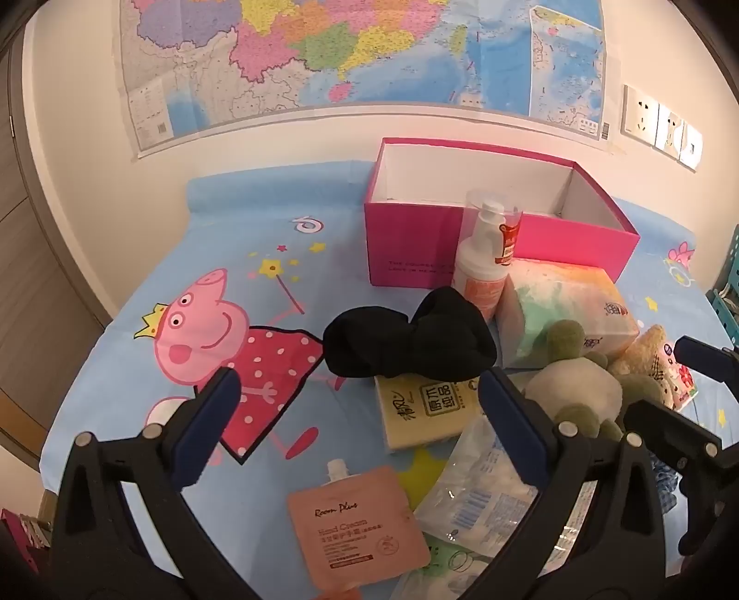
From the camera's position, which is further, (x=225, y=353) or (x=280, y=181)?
(x=280, y=181)

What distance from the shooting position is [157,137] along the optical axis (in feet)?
1.374

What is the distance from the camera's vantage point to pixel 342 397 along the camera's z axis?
0.197 metres

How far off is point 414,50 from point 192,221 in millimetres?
473

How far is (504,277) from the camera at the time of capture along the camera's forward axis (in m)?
0.196

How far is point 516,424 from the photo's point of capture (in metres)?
0.075

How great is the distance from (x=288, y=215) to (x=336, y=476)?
0.366m

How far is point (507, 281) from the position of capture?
0.209 meters

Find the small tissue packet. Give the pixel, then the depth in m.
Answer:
(425, 411), 0.161 m

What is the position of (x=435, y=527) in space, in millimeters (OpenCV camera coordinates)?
(46, 141, 121)

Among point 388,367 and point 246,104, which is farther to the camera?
point 246,104

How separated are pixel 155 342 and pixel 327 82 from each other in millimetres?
402

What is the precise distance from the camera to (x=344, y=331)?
5.79 inches

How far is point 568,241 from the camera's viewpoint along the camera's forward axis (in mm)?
200

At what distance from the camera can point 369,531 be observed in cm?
11.5

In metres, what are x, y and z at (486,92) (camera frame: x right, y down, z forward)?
(0.176, -0.274, 0.291)

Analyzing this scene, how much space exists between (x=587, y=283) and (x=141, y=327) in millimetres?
450

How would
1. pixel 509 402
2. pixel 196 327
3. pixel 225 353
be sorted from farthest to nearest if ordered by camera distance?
pixel 196 327, pixel 225 353, pixel 509 402
